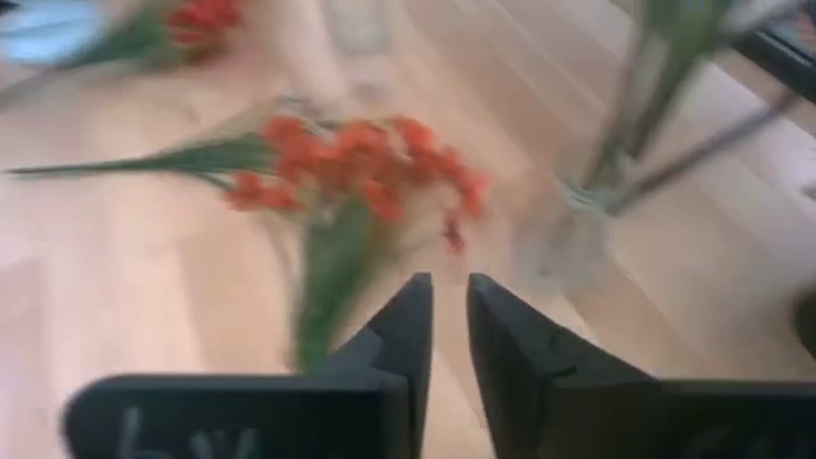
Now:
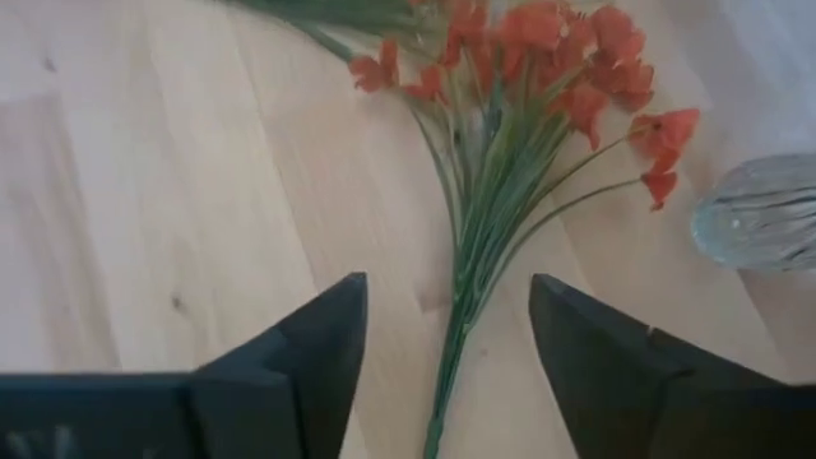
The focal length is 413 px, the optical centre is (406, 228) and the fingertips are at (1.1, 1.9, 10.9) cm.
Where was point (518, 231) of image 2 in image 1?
[357, 286]
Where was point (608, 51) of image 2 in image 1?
[415, 147]
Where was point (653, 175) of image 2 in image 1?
[448, 231]
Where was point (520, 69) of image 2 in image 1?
[352, 174]
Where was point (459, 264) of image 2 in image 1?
[307, 326]
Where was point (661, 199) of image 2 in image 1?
[458, 247]
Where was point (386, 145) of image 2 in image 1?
[261, 247]
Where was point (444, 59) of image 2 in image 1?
[289, 180]
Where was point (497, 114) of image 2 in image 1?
[341, 208]
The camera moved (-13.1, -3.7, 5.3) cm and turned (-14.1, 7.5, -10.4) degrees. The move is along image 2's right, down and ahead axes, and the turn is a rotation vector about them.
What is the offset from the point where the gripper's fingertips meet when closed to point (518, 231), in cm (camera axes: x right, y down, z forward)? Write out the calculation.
Match in image 1: (357, 286)
Lens distortion: small
With the camera's turn undone = (357, 286) rotated by (14.1, -7.5, 10.4) degrees = (300, 169)
Disparity in x = 300 − 518 = -218 px
Pixels from centre = 300 − 406 = -106 px
Depth = (focal length × move right − pixels from centre × move ahead) ÷ disparity = (413 × (-13.1) − (-106) × 5.3) ÷ (-218) = (-5410.3 − (-561.8)) ÷ (-218) = -4848.5 ÷ (-218) = 22.2 cm
Right of the camera = (x − centre x) × depth ÷ focal length = (518 − 406) × 22.2 ÷ 413 = 6.0 cm
Down from the camera = (y − centre y) × depth ÷ focal length = (231 − 228) × 22.2 ÷ 413 = 0.2 cm
From the fingertips = (right, down, depth) − fingertips = (6.0, 0.2, 22.2) − (1.1, 1.9, 10.9) = (4.9, -1.7, 11.3) cm
Would closing now pinch that exact spot? no
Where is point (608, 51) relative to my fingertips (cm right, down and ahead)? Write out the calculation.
Match in image 1: (415, 147)
Lens distortion: small
With the camera's turn undone = (415, 147) rotated by (14.1, -7.5, 10.4) degrees = (385, 32)
Disparity in x = 385 − 608 = -223 px
Pixels from centre = 385 − 406 = -21 px
Depth = (focal length × move right − pixels from centre × move ahead) ÷ disparity = (413 × (-13.1) − (-21) × 5.3) ÷ (-223) = (-5410.3 − (-111.3)) ÷ (-223) = -5299 ÷ (-223) = 23.8 cm
Right of the camera ≈ 11.8 cm
Down from the camera ≈ -10.3 cm
From the fingertips = (right, down, depth) − fingertips = (11.8, -10.3, 23.8) − (1.1, 1.9, 10.9) = (10.7, -12.2, 12.9) cm
Would closing now pinch that exact spot? no
